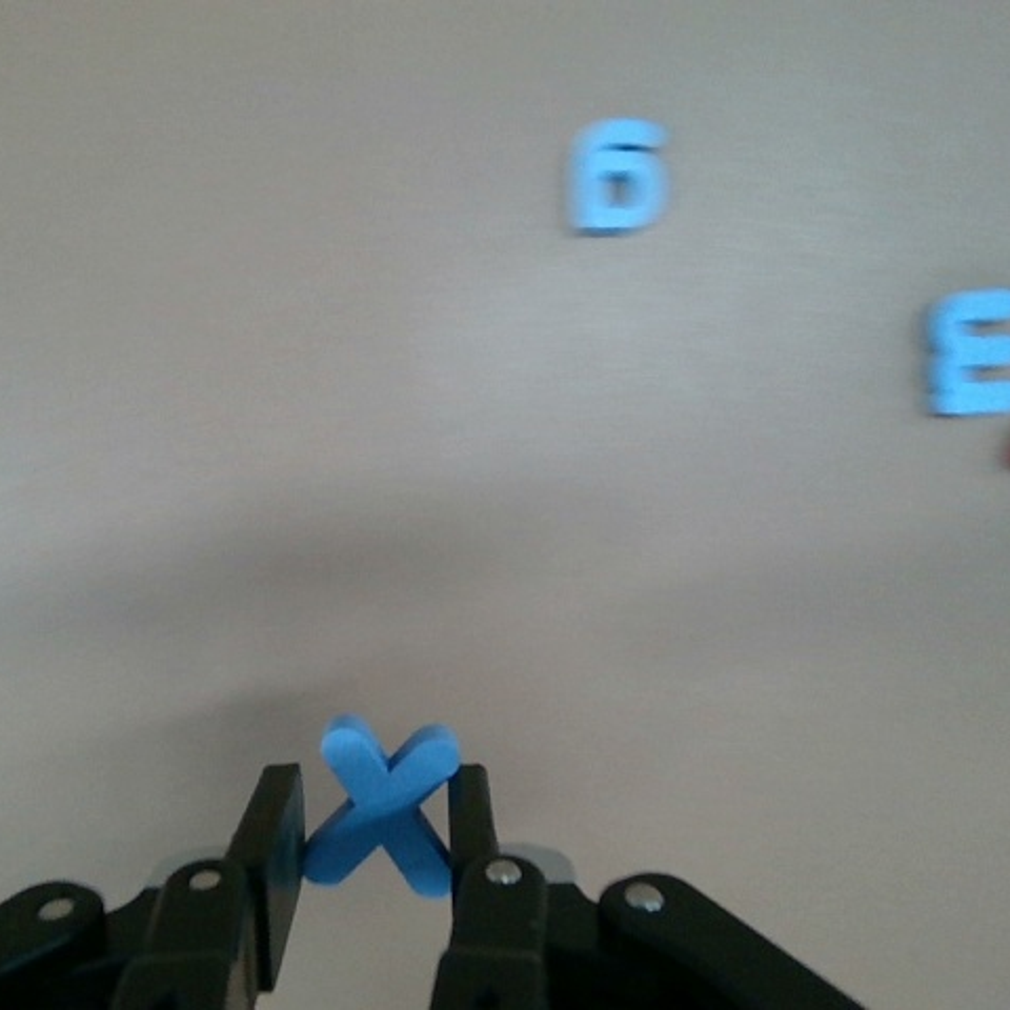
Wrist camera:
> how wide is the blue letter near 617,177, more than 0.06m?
No.
